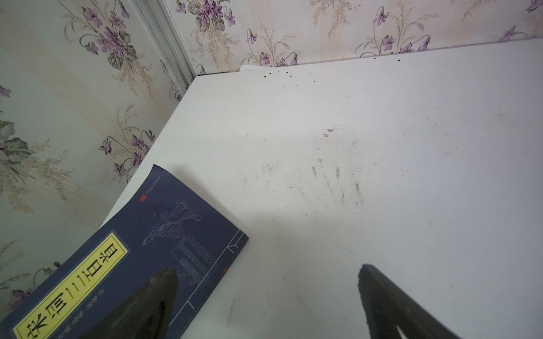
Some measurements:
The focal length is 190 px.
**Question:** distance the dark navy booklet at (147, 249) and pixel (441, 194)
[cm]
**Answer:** 28.3 cm.

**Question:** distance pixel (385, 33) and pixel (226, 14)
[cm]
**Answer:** 30.1 cm.

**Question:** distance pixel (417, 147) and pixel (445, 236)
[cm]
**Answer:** 9.5 cm.

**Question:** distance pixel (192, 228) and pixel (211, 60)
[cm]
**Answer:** 38.4 cm.

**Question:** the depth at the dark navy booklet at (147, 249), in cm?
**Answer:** 18.3 cm.

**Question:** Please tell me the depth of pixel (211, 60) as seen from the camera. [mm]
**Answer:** 437 mm.

